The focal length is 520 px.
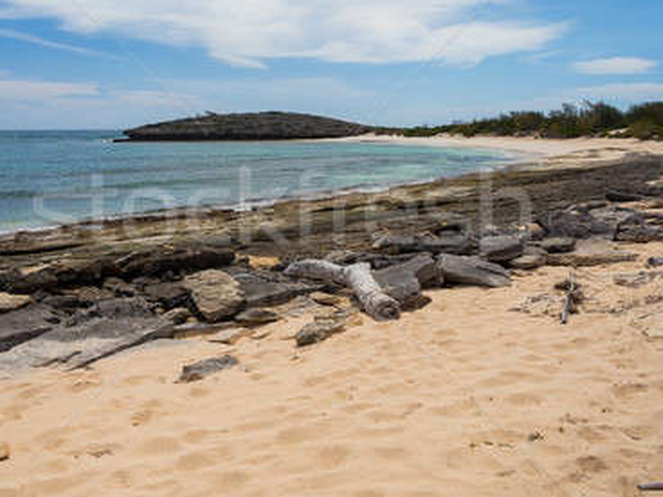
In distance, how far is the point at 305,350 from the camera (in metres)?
5.37

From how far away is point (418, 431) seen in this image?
12.1ft

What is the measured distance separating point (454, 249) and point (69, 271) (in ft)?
20.0

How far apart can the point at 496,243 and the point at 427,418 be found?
17.2ft

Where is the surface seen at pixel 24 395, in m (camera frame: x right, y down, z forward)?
(-2.74, 1.31, 4.52)

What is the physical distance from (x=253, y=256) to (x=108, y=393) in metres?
5.17

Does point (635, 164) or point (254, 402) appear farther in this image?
point (635, 164)

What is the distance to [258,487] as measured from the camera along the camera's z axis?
10.4 feet

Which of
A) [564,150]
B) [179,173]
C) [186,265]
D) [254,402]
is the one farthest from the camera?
[564,150]

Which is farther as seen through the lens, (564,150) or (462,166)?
(564,150)

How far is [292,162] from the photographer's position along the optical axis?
1469 inches

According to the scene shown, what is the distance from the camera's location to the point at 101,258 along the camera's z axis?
8.04m

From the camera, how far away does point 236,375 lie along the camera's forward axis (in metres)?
4.81

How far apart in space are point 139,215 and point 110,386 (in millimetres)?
11712

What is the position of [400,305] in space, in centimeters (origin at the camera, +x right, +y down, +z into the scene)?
(82, 67, 653)

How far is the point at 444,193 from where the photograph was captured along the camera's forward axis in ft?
57.8

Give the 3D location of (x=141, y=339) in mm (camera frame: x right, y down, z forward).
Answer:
(-2108, 998, 5685)

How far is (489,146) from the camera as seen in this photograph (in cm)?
4863

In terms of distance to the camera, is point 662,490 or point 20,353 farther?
point 20,353

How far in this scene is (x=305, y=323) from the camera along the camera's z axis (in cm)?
628

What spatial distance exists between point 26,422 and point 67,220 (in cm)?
1242

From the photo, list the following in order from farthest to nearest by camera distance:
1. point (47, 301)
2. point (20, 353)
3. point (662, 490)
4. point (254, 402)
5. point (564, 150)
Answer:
point (564, 150)
point (47, 301)
point (20, 353)
point (254, 402)
point (662, 490)

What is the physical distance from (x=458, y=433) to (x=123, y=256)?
20.4 feet
